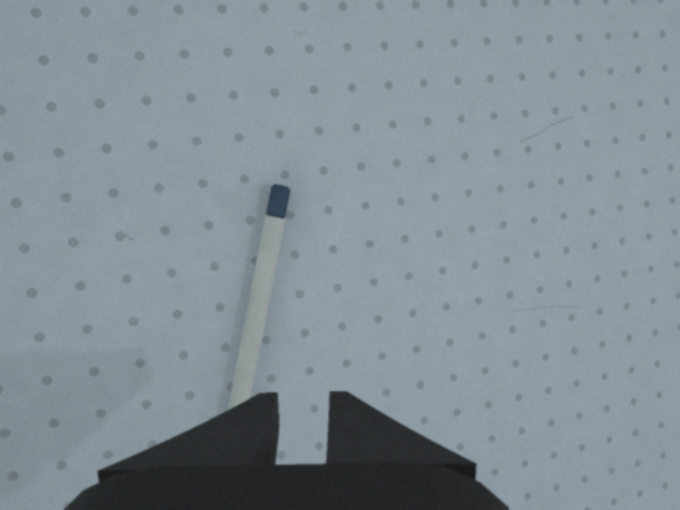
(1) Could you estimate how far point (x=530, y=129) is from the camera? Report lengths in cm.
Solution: 26.5 cm.
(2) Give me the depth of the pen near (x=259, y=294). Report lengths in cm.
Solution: 22.5 cm.
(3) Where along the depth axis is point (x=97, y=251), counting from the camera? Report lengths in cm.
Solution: 21.5 cm.
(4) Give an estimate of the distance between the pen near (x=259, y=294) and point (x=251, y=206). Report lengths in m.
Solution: 0.035 m.
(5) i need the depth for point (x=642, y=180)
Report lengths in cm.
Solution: 28.5 cm.
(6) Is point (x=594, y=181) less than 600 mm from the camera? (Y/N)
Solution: Y.
